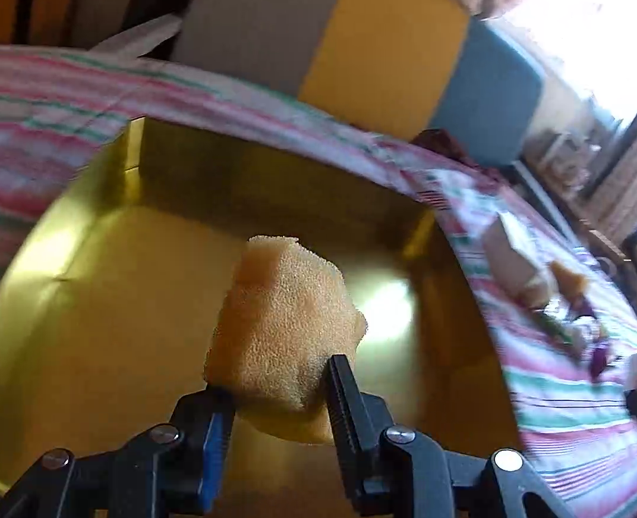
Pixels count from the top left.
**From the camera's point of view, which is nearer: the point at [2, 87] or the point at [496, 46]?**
The point at [2, 87].

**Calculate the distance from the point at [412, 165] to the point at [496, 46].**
74.6 centimetres.

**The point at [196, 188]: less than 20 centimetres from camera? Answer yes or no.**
No.

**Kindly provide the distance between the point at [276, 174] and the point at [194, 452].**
25.4 centimetres.

